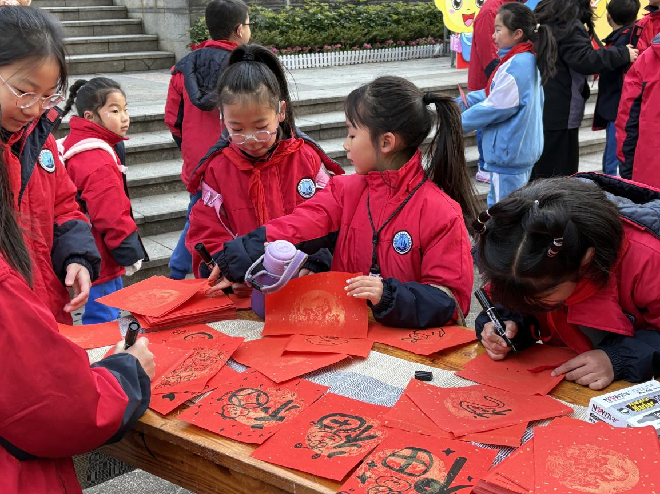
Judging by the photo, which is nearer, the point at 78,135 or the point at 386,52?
the point at 78,135

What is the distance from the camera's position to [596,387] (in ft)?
5.61

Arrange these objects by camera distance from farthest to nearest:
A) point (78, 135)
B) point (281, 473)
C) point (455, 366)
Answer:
point (78, 135), point (455, 366), point (281, 473)

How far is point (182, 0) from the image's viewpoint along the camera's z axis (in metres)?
9.52

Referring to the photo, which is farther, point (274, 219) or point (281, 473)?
point (274, 219)

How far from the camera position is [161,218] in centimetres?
521

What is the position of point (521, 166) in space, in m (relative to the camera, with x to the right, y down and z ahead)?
(1.30, -0.55, 4.72)

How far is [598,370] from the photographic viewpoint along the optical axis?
5.67 ft

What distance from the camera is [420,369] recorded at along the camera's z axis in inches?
72.4

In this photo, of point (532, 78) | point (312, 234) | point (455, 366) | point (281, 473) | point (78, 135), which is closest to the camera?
point (281, 473)

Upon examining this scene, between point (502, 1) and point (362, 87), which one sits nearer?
point (362, 87)

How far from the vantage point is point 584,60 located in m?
4.87

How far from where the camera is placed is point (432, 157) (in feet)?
7.71

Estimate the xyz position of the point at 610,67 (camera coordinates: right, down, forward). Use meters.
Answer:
(2.05, -1.31, 5.06)

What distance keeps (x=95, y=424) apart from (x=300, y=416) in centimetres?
46

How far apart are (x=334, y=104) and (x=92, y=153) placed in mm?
4145

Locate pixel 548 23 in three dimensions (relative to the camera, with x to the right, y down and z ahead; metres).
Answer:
(1.55, -1.59, 4.91)

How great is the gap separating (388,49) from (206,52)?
7.47 meters

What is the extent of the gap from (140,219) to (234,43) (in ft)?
4.94

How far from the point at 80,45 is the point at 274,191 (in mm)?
7298

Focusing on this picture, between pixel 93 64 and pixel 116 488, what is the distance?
681 cm

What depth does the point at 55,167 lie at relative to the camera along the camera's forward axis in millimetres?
2491

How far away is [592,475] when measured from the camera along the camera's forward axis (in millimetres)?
1297
